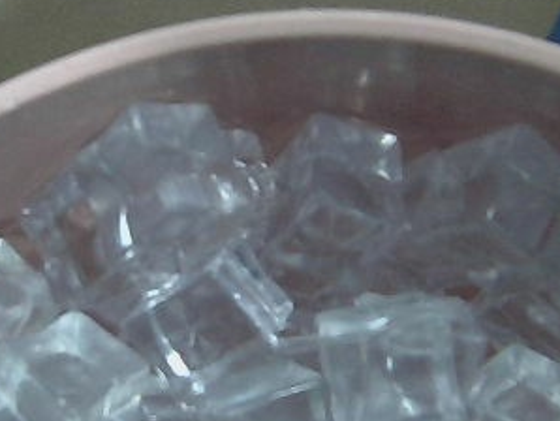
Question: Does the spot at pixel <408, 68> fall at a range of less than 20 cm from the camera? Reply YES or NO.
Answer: YES

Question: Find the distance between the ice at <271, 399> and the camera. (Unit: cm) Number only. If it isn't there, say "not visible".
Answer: 16.3

